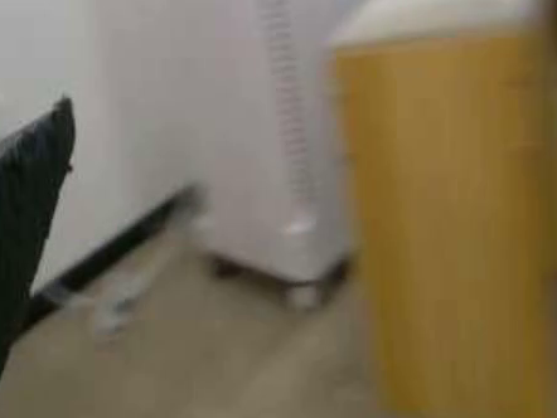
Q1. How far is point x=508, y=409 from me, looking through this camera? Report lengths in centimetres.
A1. 77.8

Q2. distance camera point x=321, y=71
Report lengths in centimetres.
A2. 104.5

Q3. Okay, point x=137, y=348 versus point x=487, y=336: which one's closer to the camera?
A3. point x=487, y=336

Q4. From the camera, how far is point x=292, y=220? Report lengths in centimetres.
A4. 105.1

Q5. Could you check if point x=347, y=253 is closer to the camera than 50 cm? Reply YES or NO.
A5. NO.

